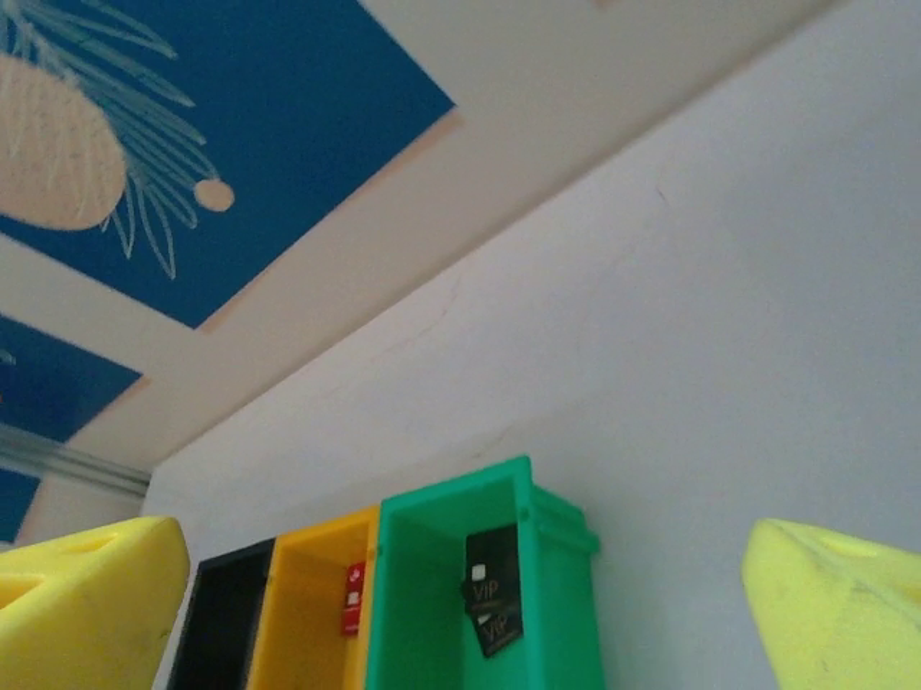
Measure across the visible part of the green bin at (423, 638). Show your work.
True size ≈ 13.0 cm
Opposite edges: (376, 573), (590, 573)
Size in the image = 590 - 376 = 214 px
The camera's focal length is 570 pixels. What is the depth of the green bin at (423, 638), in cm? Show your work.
Depth = focal length × true size / size in the image = 570 × 13.0 / 214 = 34.6 cm
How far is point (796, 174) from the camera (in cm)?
37.7
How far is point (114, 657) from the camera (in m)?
0.077
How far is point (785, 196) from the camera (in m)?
0.376
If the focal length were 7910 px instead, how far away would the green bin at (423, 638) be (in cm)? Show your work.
Depth = focal length × true size / size in the image = 7910 × 13.0 / 214 = 480.5 cm
